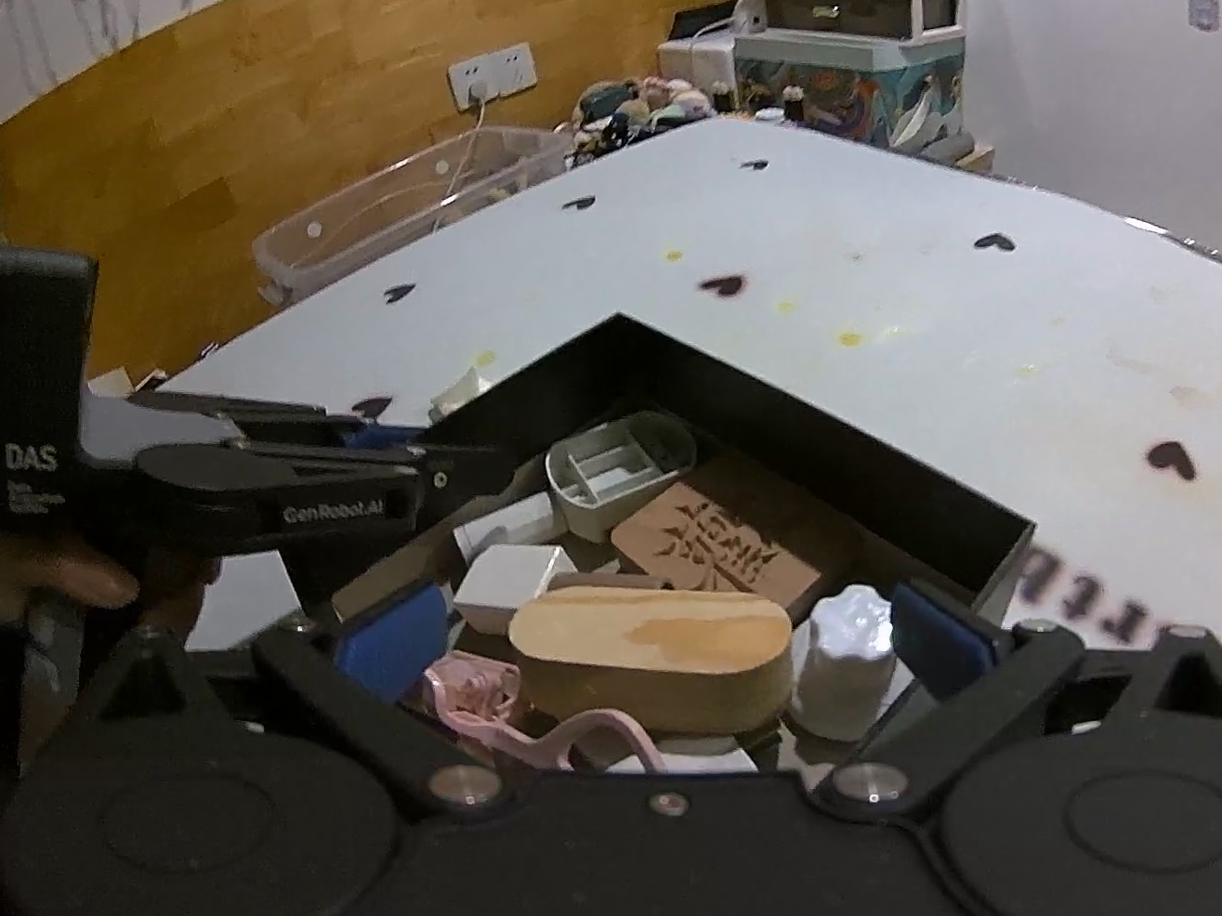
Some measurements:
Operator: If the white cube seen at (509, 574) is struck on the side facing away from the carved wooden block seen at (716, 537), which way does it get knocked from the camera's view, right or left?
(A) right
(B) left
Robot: A
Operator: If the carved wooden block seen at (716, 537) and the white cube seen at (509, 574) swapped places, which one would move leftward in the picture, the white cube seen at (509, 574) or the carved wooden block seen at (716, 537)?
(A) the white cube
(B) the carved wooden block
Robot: B
